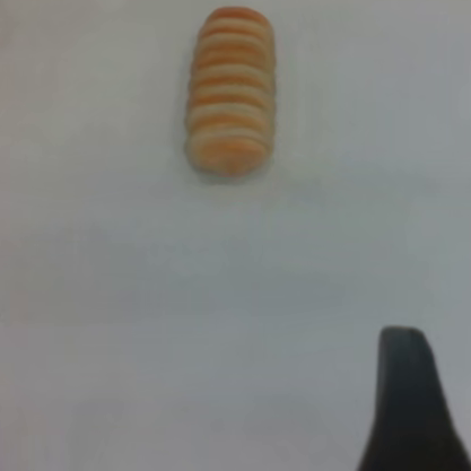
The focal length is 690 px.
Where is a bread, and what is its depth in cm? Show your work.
Location: (232, 86)
Opposite edges: (189, 89), (274, 94)
Apparent size = √((274 - 189)² + (94 - 89)²) = 85 px
Actual size ≈ 6.1 cm
Depth = focal length · actual size / apparent size = 690 · 6.1 / 85 = 49.5 cm
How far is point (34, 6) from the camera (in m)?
0.572
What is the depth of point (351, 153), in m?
0.511
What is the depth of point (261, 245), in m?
0.468
